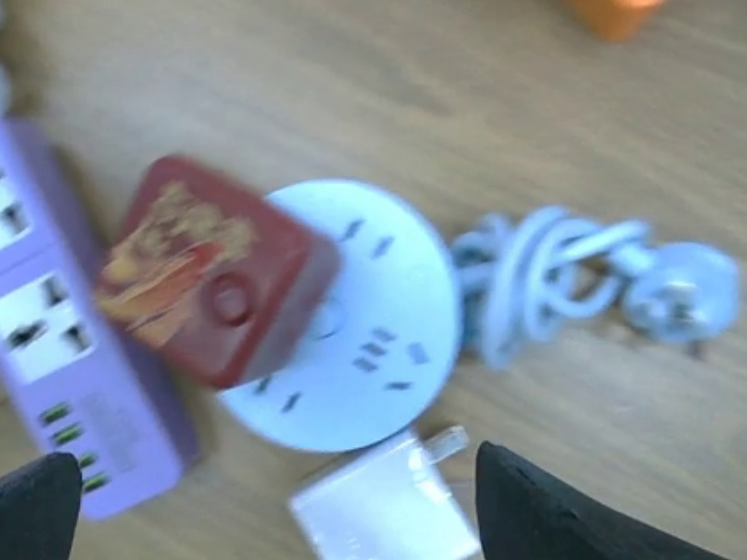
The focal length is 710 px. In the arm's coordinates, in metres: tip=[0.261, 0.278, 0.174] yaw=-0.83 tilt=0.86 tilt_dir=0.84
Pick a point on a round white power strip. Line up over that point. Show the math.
Round white power strip: at (373, 361)
Going straight down, the gripper lands at: (323, 418)
Error right in the image ≈ 0.018 m
Error up in the image ≈ 0.021 m
Image right, in the arm's axes = (cos(yaw), sin(yaw)) = (cos(-0.83), sin(-0.83)) = (0.675, -0.738)
Image up, in the arm's axes = (-sin(yaw), cos(yaw)) = (0.738, 0.675)
Move = error right × image right + error up × image up = 0.018 × (0.675, -0.738) + 0.021 × (0.738, 0.675) = (0.028, 0.001) m
Goal = tip + move = (0.261, 0.278) + (0.028, 0.001) = (0.289, 0.279) m
Distance to move = √(0.028² + 0.001²) = 0.028 m
Lined up before moving (within 0.02 m)? 0.028 ≥ 0.02, so no
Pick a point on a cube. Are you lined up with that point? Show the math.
Cube: at (214, 275)
Going straight down, the gripper lands at: (323, 418)
Error right in the image ≈ -0.025 m
Error up in the image ≈ 0.047 m
Image right, in the arm's axes = (cos(yaw), sin(yaw)) = (cos(-0.83), sin(-0.83)) = (0.675, -0.738)
Image up, in the arm's axes = (-sin(yaw), cos(yaw)) = (0.738, 0.675)
Move = error right × image right + error up × image up = -0.025 × (0.675, -0.738) + 0.047 × (0.738, 0.675) = (0.018, 0.050) m
Goal = tip + move = (0.261, 0.278) + (0.018, 0.050) = (0.279, 0.328) m
Distance to move = √(0.018² + 0.050²) = 0.053 m
Lined up (within 0.02 m)? 0.053 ≥ 0.02, so no
